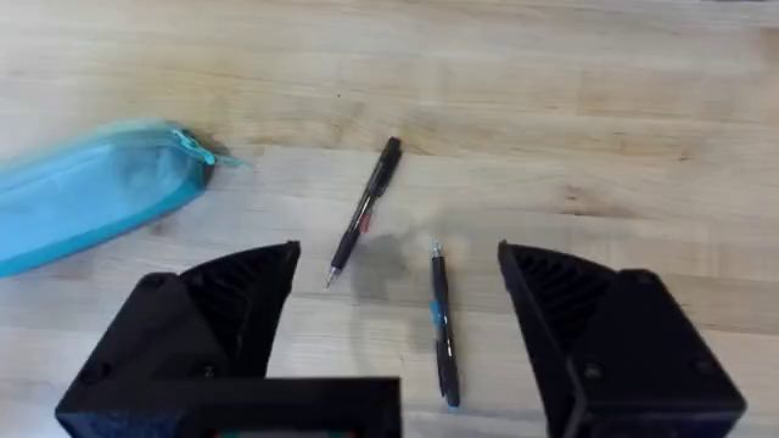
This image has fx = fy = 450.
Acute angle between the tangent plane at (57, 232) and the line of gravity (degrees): 23°
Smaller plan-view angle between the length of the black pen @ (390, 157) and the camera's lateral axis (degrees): 64°
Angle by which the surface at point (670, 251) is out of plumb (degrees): 90°
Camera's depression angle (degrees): 85°
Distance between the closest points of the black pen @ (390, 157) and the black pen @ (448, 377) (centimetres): 6.0 centimeters
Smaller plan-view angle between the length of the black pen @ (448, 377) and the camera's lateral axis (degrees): 84°
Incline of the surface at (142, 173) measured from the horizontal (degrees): 70°
